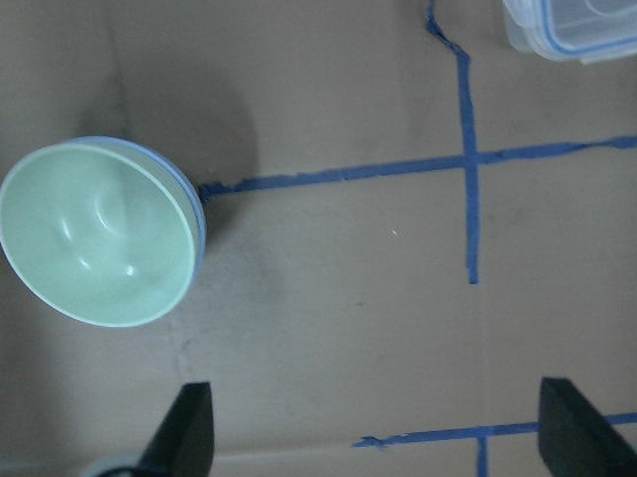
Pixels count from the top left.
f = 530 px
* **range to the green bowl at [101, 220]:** 42 cm.
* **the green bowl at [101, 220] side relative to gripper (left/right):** Left.
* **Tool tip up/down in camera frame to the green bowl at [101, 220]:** Up.
